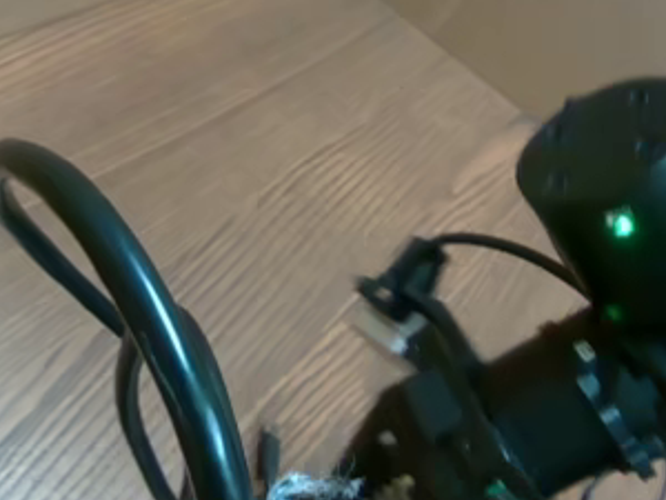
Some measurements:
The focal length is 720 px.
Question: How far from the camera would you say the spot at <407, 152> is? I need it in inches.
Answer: 31.0

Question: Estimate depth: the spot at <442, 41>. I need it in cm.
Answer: 98.2

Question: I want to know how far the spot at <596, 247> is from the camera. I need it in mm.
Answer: 239

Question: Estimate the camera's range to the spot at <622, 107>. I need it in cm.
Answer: 24.6

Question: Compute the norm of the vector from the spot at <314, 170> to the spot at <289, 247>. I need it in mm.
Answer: 112

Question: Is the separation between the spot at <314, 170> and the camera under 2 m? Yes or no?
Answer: Yes

